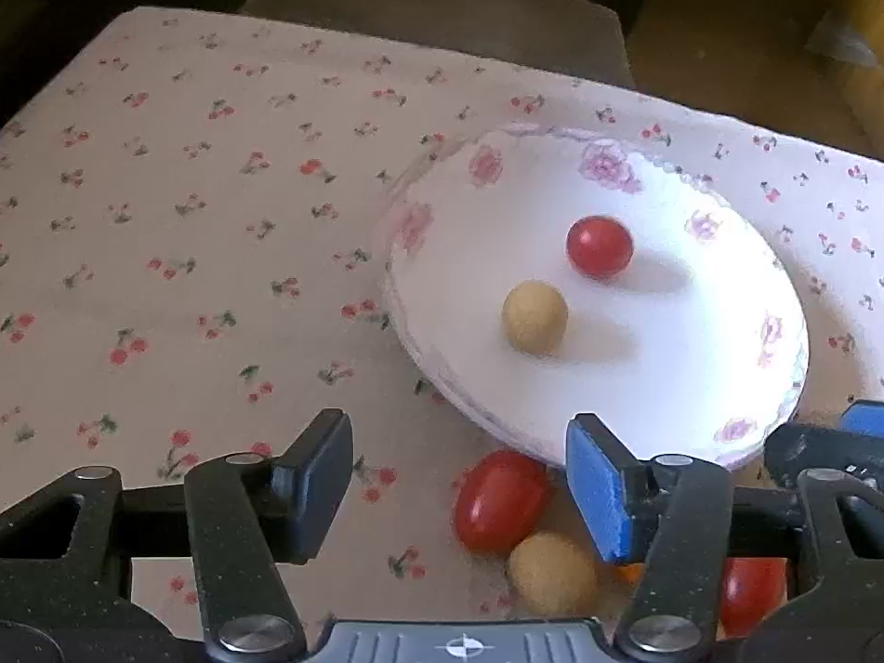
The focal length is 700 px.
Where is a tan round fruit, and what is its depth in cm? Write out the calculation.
Pixel: (535, 312)
Edge pixels: (525, 352), (543, 282)
Size in pixels = √((543 - 525)² + (352 - 282)²) = 72 px
Actual size ≈ 2.8 cm
Distance = focal length · actual size / size in pixels = 700 · 2.8 / 72 = 27.2 cm
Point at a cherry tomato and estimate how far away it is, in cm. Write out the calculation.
Pixel: (504, 493)
Edge pixels: (461, 484), (536, 522)
Size in pixels = √((536 - 461)² + (522 - 484)²) = 84 px
Actual size ≈ 2.7 cm
Distance = focal length · actual size / size in pixels = 700 · 2.7 / 84 = 22.5 cm
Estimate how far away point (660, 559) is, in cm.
7.4
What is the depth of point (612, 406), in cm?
26.2
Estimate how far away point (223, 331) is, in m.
0.250
